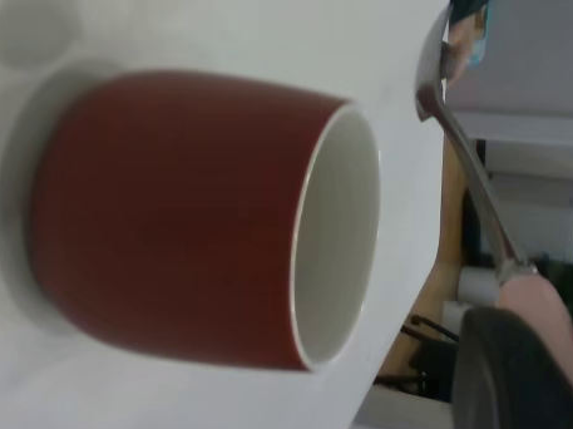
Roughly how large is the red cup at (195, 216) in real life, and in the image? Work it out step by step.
Actual span ≈ 11.2 cm
Endpoints: (32, 190), (374, 245)
Span in the image = √((374 − 32)² + (245 − 190)²) = 346 px
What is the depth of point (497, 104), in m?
1.569
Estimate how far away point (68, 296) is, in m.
0.229
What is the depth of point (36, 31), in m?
0.231
